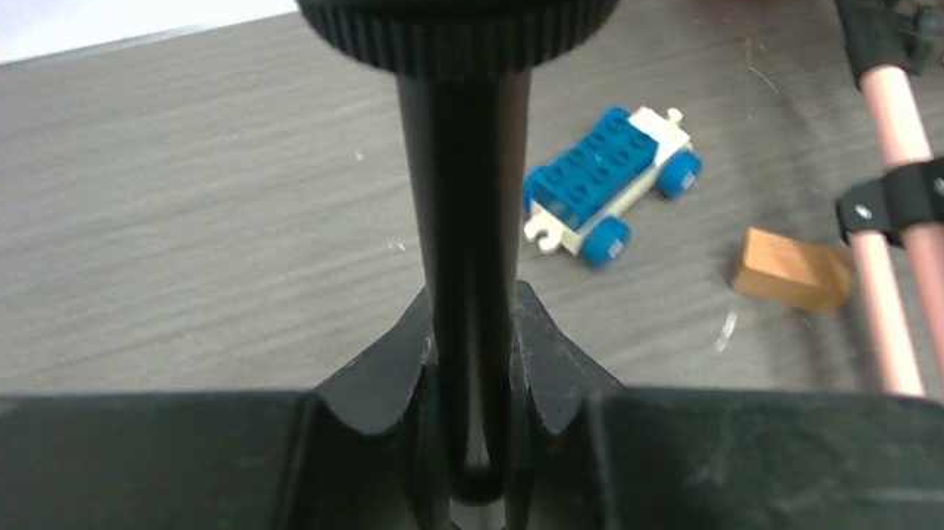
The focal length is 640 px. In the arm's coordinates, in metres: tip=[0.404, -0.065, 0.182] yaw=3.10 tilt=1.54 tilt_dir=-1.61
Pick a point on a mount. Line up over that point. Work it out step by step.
Mount: pixel (467, 198)
Going straight down, the gripper lands at: (497, 489)
Offset right in the image ≈ 0.003 m
Offset up in the image ≈ -0.036 m, after correcting for the viewing angle (in raw pixels, the point is above the landing spot)
Image right, in the arm's axes = (cos(yaw), sin(yaw)) = (cos(3.10), sin(3.10)) = (-0.999, 0.042)
Image up, in the arm's axes = (-sin(yaw), cos(yaw)) = (-0.042, -0.999)
Move = offset right × image right + offset up × image up = 0.003 × (-0.999, 0.042) + (-0.036) × (-0.042, -0.999) = (-0.001, 0.036) m
New position = tip + move = (0.404, -0.065) + (-0.001, 0.036) = (0.403, -0.029) m
Length of the move = √((-0.001)² + 0.036²) = 0.036 m
Already lined up (within 0.02 m)? 0.036 ≥ 0.02, so no
